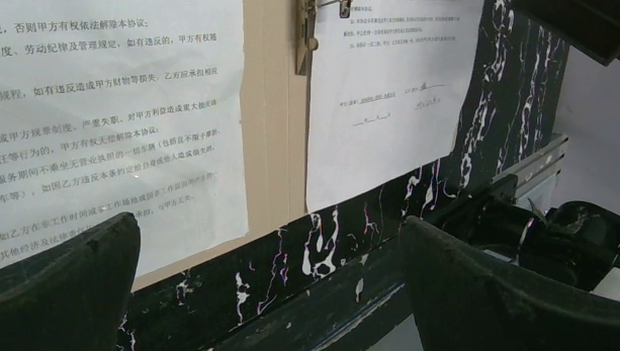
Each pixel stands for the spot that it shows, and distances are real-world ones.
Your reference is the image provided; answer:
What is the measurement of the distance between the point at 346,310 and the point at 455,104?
0.23m

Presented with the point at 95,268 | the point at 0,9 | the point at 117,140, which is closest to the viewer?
the point at 95,268

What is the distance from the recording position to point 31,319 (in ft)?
0.26

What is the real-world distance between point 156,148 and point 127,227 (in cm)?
9.7

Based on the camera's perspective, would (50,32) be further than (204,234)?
No

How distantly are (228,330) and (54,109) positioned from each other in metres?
0.19

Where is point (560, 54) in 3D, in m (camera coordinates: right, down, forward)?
(0.347, -0.169, 0.630)

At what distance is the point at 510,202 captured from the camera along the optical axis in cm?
62.3

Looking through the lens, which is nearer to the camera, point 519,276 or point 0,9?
point 519,276

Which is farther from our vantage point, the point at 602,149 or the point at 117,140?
the point at 602,149

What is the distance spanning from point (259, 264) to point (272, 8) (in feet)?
0.56

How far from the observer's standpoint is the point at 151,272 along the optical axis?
244 millimetres

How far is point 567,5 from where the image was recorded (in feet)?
1.03

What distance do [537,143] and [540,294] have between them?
657 mm

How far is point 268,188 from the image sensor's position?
0.29 metres

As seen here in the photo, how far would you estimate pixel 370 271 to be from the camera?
425 millimetres

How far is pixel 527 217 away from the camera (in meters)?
0.52

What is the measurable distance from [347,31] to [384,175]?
138 mm

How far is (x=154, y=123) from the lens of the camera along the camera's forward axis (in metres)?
0.22

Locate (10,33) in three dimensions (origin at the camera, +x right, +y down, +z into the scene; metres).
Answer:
(-0.120, -0.057, 0.164)

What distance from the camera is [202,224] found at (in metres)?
0.26

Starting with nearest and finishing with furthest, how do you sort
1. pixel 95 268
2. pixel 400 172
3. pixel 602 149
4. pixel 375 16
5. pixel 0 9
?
pixel 95 268 → pixel 0 9 → pixel 375 16 → pixel 400 172 → pixel 602 149

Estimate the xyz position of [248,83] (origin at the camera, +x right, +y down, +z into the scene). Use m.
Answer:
(-0.037, -0.054, 0.255)
